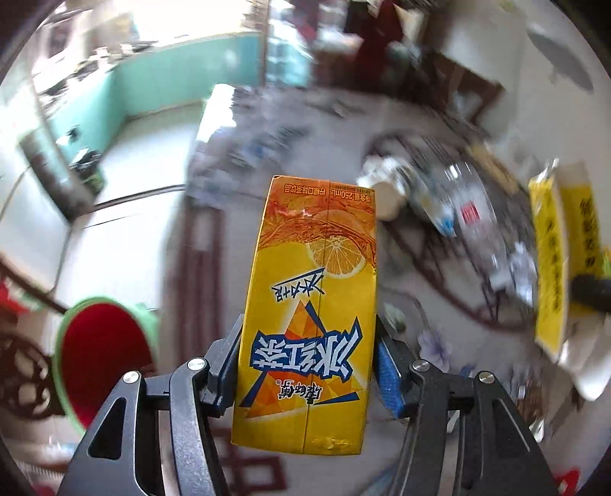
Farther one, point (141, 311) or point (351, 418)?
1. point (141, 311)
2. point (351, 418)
1
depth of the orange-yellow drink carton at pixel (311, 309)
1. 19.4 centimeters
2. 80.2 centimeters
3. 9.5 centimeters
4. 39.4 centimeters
3
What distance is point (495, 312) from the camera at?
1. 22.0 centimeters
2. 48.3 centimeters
1
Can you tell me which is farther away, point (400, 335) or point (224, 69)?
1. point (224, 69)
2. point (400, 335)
1
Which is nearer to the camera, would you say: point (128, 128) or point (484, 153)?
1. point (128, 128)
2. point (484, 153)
2
